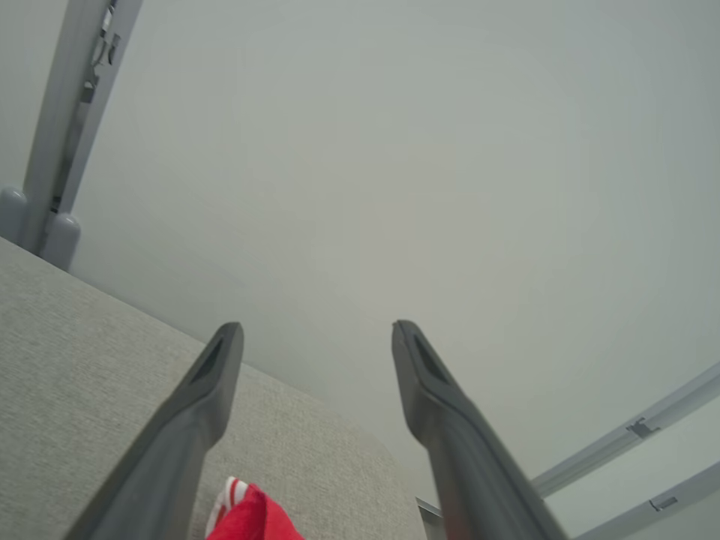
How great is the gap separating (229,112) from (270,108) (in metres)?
0.052

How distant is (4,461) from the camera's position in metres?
0.151

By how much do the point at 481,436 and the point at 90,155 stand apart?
0.594m

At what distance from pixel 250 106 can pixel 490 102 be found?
287 mm

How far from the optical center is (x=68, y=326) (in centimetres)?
23.9

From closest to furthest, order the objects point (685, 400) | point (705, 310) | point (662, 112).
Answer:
point (662, 112)
point (705, 310)
point (685, 400)

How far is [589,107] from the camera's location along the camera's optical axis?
480 mm

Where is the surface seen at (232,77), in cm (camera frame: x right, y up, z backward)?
(-15.4, 23.2, -44.6)

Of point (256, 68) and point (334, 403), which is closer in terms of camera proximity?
point (256, 68)

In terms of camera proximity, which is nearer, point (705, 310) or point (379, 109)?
point (379, 109)

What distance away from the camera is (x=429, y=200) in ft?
1.696

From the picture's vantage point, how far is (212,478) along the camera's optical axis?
8.70 inches

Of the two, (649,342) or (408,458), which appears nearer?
(649,342)

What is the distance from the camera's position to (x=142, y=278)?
1.804 feet

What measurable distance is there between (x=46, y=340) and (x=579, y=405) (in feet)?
2.498

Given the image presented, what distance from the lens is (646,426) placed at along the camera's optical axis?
679mm

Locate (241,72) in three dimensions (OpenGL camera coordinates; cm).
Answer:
(-14.1, 23.6, -44.4)

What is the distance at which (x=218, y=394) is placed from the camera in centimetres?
7.7

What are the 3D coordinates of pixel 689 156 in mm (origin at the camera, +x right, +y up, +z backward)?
(406, 140, -506)

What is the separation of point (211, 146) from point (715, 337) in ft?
2.625

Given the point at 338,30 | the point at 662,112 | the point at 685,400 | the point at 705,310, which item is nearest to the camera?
the point at 338,30

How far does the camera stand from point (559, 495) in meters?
0.742

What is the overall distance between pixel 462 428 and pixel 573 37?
0.521 metres
